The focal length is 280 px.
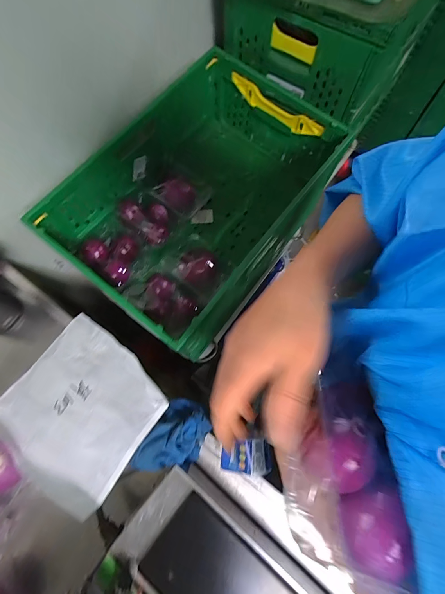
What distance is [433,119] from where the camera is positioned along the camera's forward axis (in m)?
1.264

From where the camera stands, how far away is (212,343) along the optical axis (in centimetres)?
82.4

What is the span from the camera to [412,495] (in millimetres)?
186

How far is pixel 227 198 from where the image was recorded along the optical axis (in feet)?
2.516

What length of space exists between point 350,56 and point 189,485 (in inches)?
35.96

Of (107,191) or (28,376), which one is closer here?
(28,376)

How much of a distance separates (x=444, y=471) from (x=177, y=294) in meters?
0.562

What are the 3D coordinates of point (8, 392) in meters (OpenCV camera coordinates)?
(-0.409, 0.182, 0.542)

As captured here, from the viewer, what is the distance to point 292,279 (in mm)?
237

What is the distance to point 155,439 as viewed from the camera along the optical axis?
1.616ft

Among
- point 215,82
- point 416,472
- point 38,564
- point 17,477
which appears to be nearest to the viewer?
point 416,472

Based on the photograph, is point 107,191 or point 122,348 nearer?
point 122,348

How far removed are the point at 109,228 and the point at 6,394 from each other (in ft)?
1.363

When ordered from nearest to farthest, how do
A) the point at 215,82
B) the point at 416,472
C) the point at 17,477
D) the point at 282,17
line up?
the point at 416,472 → the point at 17,477 → the point at 282,17 → the point at 215,82

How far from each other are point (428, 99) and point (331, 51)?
3.092 feet

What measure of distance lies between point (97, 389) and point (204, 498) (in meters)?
0.269

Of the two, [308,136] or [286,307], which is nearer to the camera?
[286,307]

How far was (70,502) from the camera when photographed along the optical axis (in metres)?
0.461

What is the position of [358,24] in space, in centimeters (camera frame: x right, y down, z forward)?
(26.7, -53.5, 55.6)

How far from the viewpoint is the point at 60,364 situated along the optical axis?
56.9cm

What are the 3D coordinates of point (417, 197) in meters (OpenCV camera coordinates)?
(0.132, -0.068, 0.192)

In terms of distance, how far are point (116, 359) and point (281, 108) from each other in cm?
67.7

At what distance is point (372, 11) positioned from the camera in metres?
0.564
